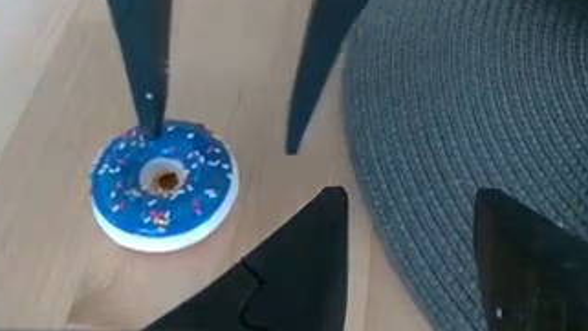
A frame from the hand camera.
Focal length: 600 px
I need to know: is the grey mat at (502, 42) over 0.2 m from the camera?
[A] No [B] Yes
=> B
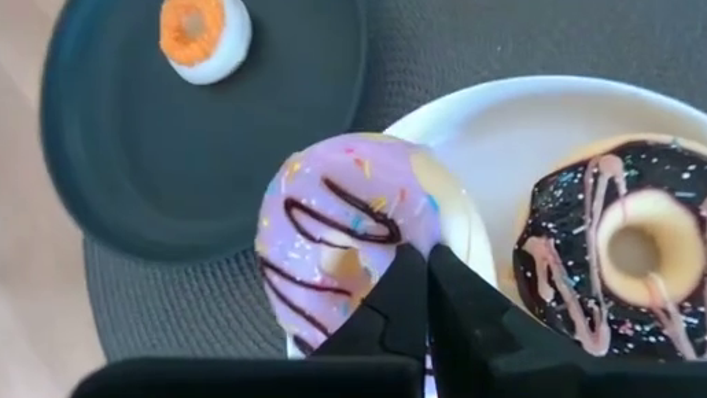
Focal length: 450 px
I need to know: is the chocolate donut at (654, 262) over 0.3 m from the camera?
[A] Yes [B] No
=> B
